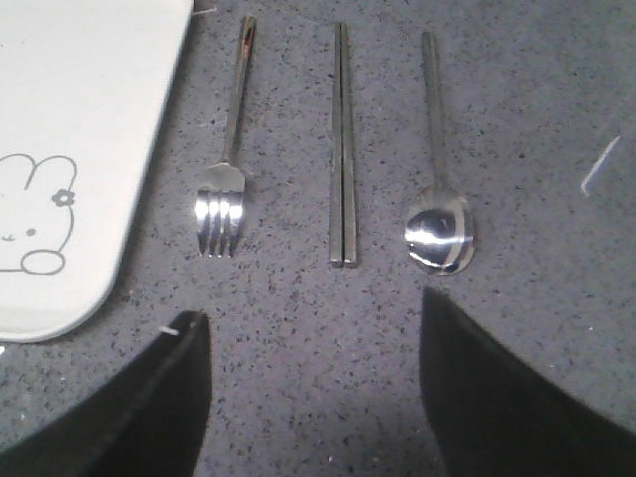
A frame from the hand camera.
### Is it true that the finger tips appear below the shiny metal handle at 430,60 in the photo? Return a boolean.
True

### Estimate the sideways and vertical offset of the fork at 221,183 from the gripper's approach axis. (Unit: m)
left by 0.052, then down by 0.026

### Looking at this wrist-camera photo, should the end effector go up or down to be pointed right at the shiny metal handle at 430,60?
up

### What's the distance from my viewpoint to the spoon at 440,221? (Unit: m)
0.292

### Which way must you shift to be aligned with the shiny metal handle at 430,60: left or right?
right

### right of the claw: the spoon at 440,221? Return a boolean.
True

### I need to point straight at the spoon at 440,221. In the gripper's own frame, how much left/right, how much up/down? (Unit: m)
right by 0.067, then down by 0.043

